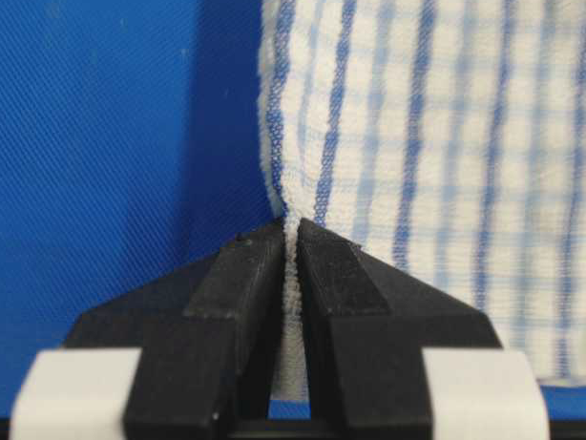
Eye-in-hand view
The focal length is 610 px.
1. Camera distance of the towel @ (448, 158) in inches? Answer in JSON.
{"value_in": 7.3}
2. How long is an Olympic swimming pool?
50 metres
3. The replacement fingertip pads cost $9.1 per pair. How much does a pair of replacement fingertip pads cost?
$9.1 per pair
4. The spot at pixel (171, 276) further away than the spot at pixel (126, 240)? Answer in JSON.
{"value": false}
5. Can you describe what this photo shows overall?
A gripper with dark fingers is pinching the edge of a white cloth with a blue striped and checked pattern. The cloth lies over a plain blue surface. White parts are visible on the outer sides of the gripper's fingers.
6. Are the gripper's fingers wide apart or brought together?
The fingers are brought together, with fabric pinched between them.
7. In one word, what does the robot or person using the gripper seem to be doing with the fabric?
Folding
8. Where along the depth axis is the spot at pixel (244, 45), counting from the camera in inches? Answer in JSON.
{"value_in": 7.4}
